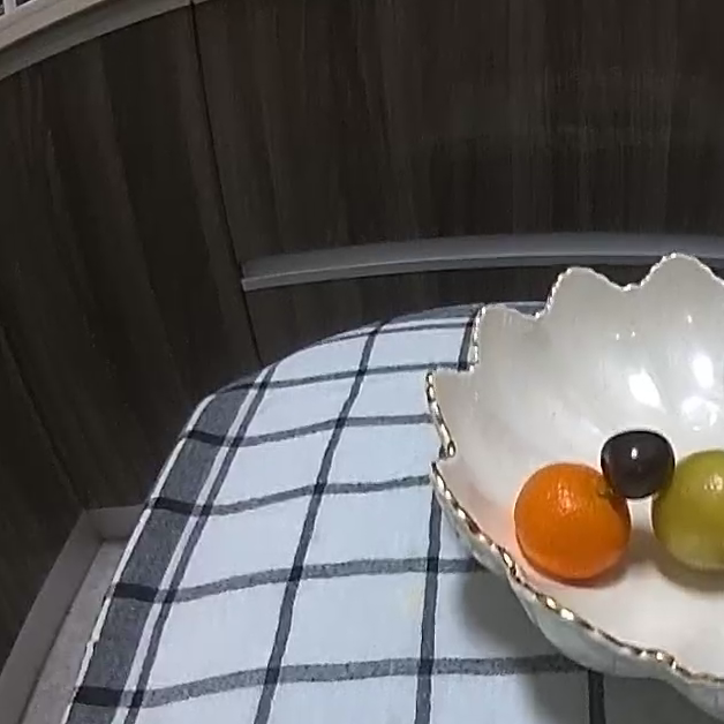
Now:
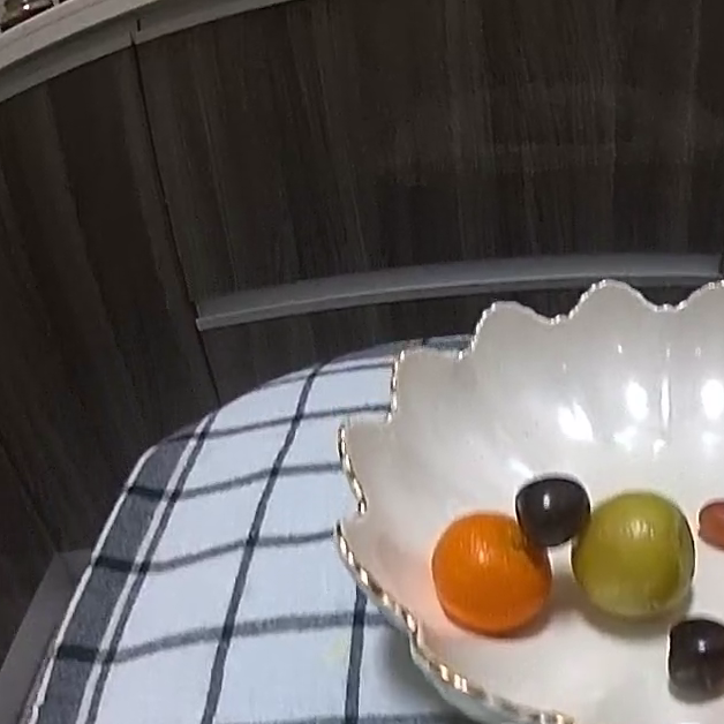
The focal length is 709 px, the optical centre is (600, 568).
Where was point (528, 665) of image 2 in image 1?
[609, 611]
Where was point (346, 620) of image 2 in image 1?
[419, 566]
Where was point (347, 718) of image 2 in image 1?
[423, 661]
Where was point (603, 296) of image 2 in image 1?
[673, 268]
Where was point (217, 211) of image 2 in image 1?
[269, 173]
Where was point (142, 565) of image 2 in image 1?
[204, 508]
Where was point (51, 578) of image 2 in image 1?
[78, 535]
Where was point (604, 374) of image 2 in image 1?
[672, 343]
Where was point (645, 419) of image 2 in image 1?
[710, 388]
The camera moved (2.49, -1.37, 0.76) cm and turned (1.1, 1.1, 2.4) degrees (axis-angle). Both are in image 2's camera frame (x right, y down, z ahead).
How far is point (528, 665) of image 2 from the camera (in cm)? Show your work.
Match in image 1: (609, 611)
Lens distortion: small
Corrected for the turn = (609, 611) rotated by (-1.1, -1.1, -2.4) degrees = (597, 625)
Parallax in x = 597 - 528 = 69 px
Pixels from centre = 597 - 600 = -3 px
Depth = (focal length * move right - pixels from centre * move ahead) / parallax = (709 * 2.49 - (-3) * 0.76) / 69 = (1765.41 - (-2.28)) / 69 = 1767.69 / 69 = 25.6 cm
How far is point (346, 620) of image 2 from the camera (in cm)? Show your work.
Match in image 1: (419, 566)
Lens distortion: too large to triangulate
Depth ~ 28.3 cm
